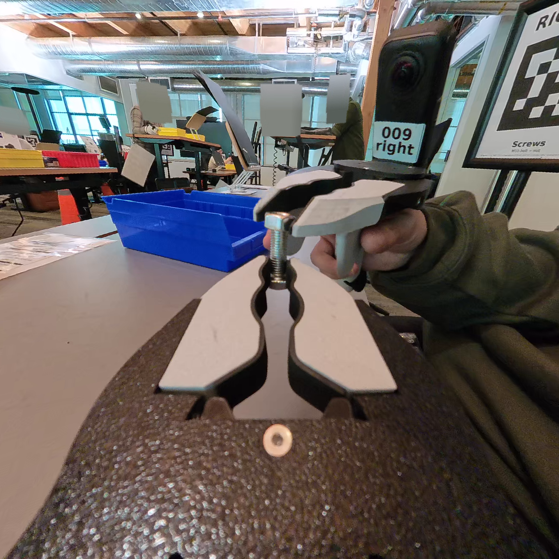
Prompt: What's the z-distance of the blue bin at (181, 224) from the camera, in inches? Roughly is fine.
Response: 15 in

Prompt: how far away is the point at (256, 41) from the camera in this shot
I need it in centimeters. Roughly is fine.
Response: 461 cm

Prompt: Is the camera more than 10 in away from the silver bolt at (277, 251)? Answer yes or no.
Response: no

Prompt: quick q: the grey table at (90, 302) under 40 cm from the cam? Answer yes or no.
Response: yes

